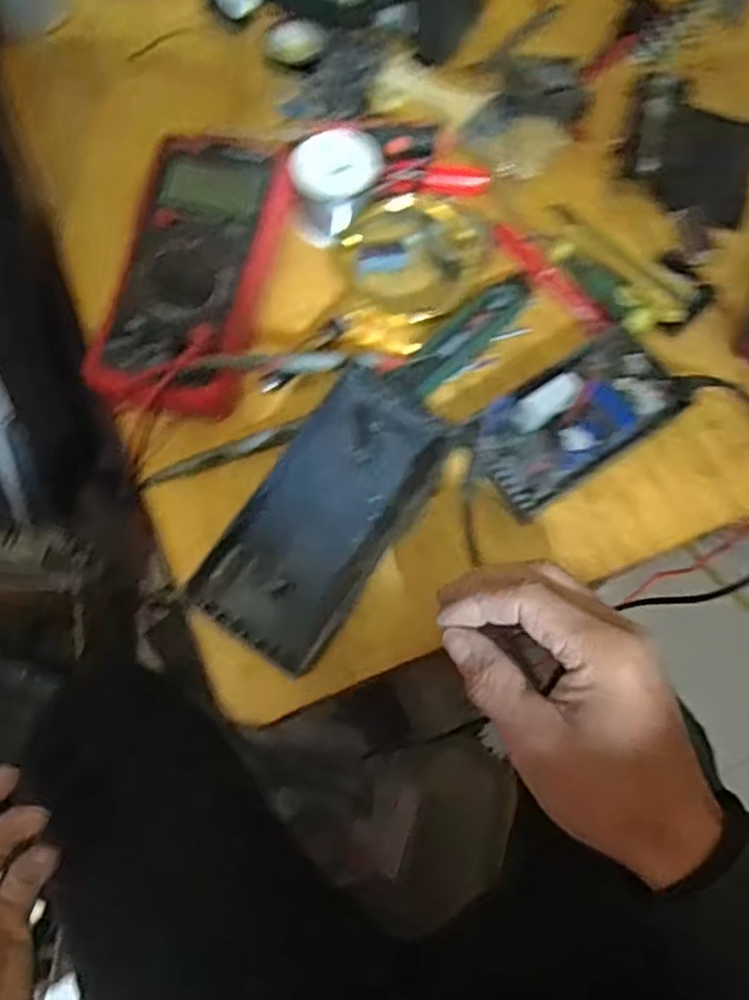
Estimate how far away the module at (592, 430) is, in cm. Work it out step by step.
Opposite edges: (485, 479), (656, 359)
Real span ~ 12.6 cm
Apparent span = sqrt((656 - 485)**2 + (479 - 359)**2) = 209 px
Focal length ~ 760 px
Depth = focal length * real span / apparent span = 760 * 12.6 / 209 = 45.8 cm
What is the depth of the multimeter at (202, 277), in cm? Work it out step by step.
Opposite edges: (229, 141), (156, 409)
Real span ~ 17.6 cm
Apparent span = sqrt((229 - 156)**2 + (409 - 141)**2) = 278 px
Depth = focal length * real span / apparent span = 760 * 17.6 / 278 = 48.1 cm
